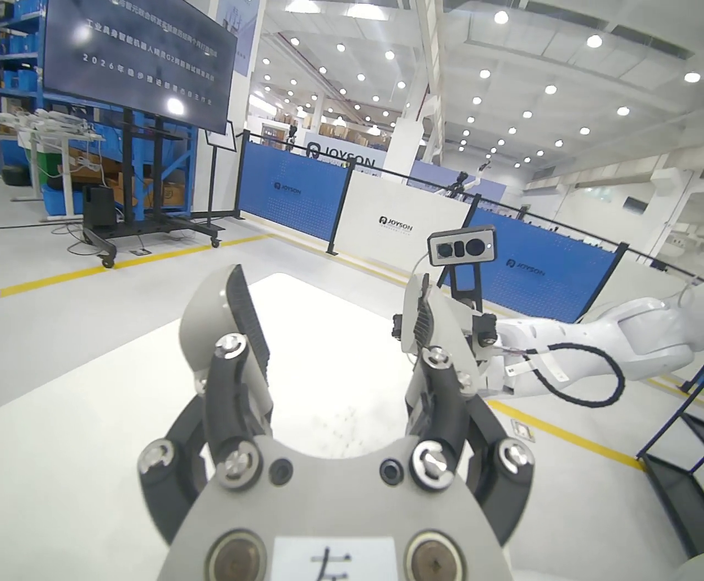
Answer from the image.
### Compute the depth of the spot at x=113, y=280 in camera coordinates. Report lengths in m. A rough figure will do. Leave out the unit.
1.6

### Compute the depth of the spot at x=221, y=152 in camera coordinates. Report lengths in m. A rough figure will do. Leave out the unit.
3.1

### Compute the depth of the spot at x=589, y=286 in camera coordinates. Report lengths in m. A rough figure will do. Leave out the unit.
2.6

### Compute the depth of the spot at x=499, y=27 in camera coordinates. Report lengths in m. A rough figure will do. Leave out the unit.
3.9

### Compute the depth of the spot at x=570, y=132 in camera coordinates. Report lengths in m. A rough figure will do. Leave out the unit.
5.6

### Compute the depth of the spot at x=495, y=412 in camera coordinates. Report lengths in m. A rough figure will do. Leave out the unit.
1.5

